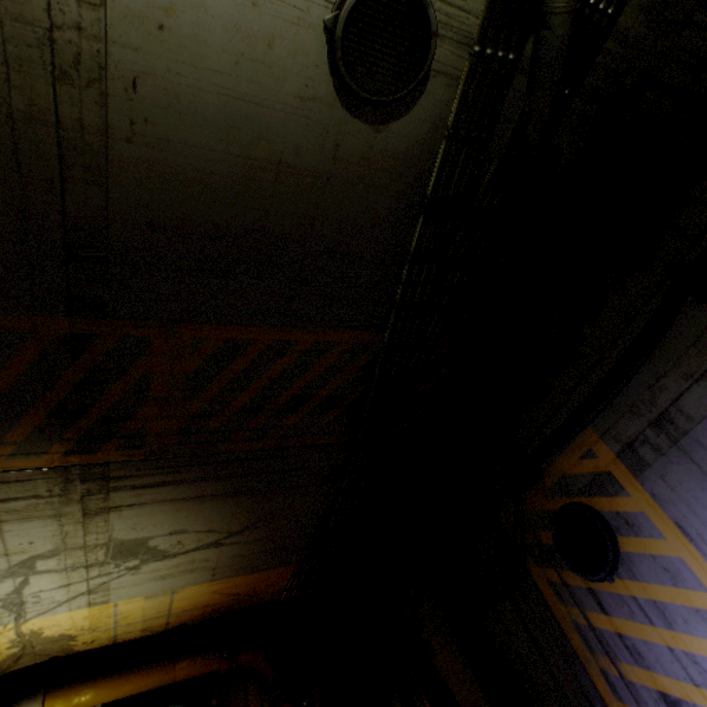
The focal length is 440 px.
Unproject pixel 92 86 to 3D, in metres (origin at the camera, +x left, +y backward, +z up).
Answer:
(1.67, -2.82, 1.72)

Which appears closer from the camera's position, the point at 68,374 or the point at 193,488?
the point at 68,374

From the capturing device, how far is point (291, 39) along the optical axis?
2.95 meters

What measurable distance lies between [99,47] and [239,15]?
88 cm

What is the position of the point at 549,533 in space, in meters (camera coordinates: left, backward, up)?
(-2.46, -5.57, -2.22)

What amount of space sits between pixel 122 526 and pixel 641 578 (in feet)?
20.6

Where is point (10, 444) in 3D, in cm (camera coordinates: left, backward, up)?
(346, -463, -90)

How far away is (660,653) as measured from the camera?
4394 millimetres

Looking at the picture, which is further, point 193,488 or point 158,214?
point 193,488

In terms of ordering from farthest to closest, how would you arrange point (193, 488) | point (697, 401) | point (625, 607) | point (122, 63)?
point (193, 488), point (625, 607), point (697, 401), point (122, 63)

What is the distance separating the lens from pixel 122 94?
2.89m

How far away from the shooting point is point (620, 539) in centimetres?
475

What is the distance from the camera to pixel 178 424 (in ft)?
17.1

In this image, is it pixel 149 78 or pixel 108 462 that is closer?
pixel 149 78

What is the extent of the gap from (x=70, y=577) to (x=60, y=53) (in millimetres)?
6819

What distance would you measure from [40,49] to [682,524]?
6.26 metres

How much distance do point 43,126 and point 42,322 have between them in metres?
1.65

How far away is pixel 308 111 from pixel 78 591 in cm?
758

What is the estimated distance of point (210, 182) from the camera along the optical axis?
3444mm

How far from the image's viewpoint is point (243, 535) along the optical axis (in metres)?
7.47

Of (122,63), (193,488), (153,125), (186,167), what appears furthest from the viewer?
(193,488)

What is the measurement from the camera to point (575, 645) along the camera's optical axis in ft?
17.2

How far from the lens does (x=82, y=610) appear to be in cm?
745
